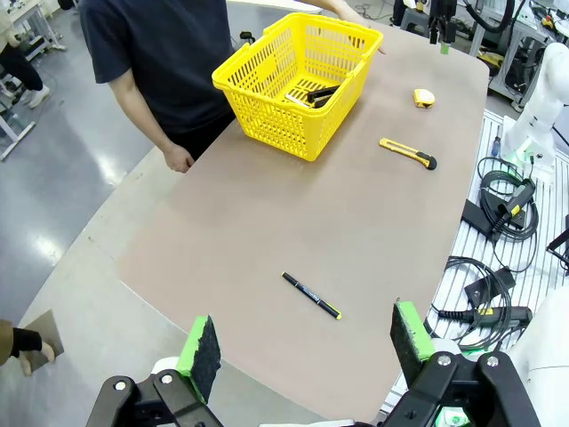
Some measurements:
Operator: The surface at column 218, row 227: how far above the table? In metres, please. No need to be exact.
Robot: 0.00
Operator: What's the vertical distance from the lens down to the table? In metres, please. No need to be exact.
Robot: 0.57
